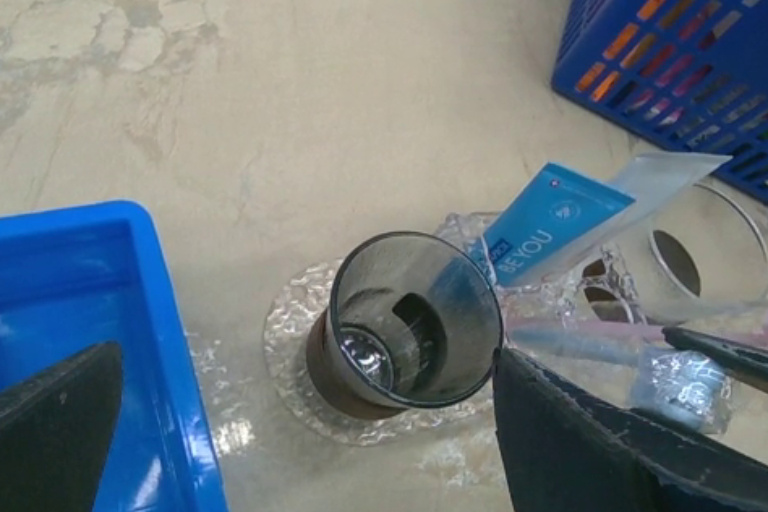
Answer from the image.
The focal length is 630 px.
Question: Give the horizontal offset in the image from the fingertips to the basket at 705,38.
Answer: right: 26.4 cm

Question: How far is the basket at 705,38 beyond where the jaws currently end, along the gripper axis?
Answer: 31.9 cm

